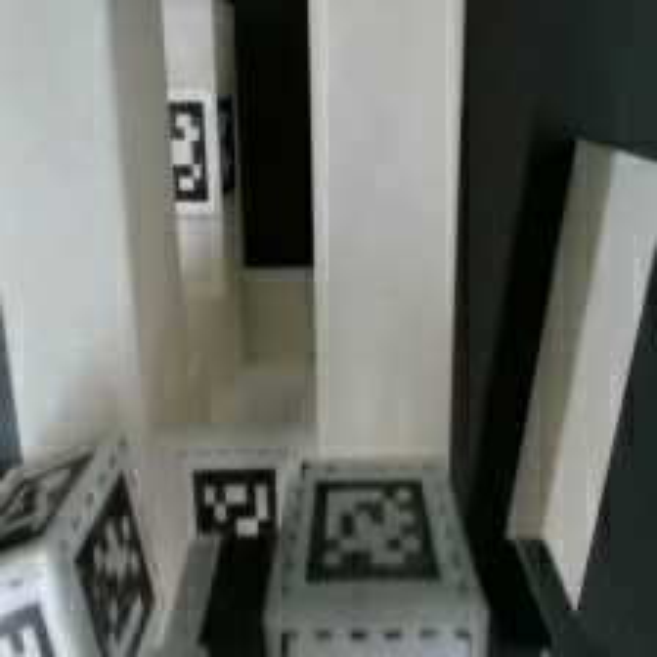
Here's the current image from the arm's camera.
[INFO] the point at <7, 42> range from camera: 0.086 metres
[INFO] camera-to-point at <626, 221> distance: 0.164 metres
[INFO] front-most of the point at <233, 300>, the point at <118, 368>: the point at <118, 368>
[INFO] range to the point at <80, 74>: 0.087 metres
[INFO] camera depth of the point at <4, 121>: 0.089 metres
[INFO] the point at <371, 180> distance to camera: 0.090 metres
